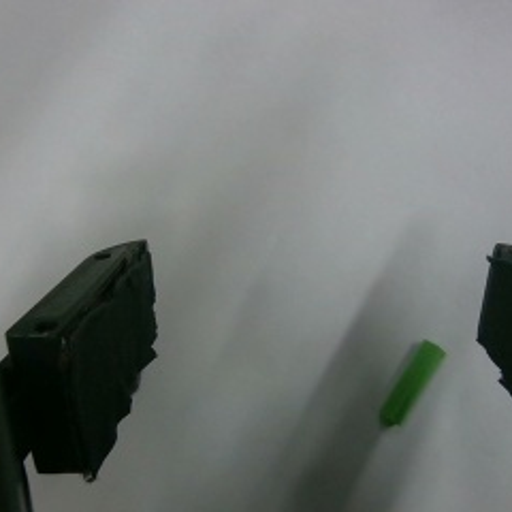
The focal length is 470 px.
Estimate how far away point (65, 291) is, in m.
0.08
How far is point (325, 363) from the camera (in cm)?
13.2
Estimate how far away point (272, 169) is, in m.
0.14
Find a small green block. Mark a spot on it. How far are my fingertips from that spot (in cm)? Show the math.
Where the fingertips would meet: pixel (314, 287), depth ≈ 11.4 cm
Small green block: pixel (427, 357), depth ≈ 13.1 cm
Ahead = object depth - fingertip depth = 13.1 - 11.4 = 1.7 cm
Right of the fingertips ≈ 3.4 cm
Down from the fingertips ≈ 2.1 cm
Straight-line distance = sqrt(ahead^2 + right^2 + down^2) = sqrt(1.7^2 + 3.4^2 + 2.1^2) = 4.3 cm
